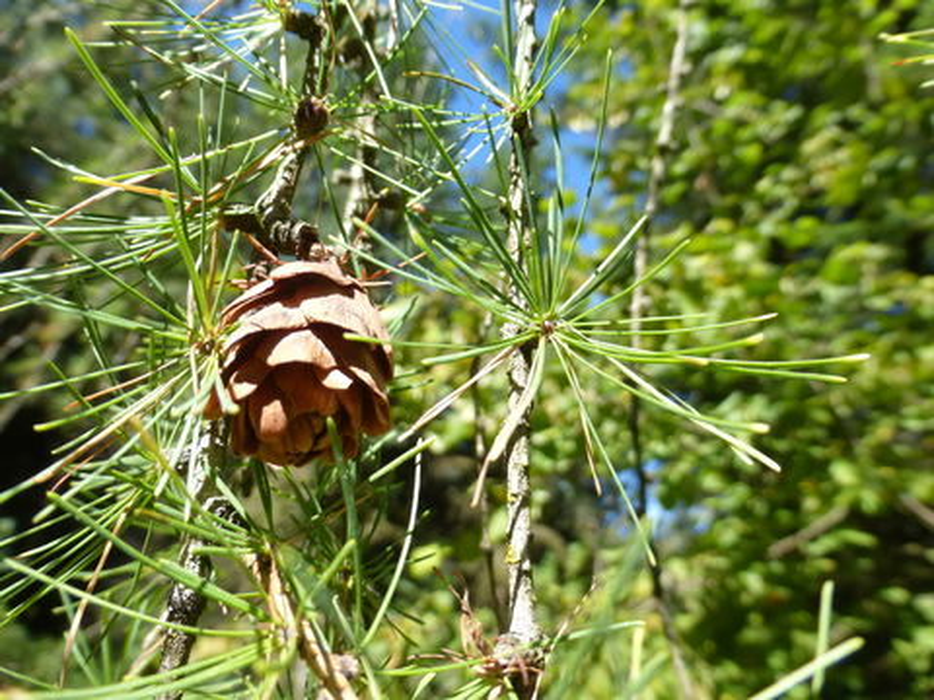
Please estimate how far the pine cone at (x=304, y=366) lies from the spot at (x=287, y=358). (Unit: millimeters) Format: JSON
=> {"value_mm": 4}
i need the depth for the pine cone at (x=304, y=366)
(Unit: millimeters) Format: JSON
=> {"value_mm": 123}
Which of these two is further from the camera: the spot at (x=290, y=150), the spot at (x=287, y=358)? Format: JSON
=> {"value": "spot at (x=290, y=150)"}
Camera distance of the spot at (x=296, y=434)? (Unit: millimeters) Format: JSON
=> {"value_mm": 124}
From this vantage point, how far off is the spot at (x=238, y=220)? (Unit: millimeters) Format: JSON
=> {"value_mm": 135}
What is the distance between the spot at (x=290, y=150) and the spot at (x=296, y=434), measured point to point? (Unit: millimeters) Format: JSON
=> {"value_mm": 46}
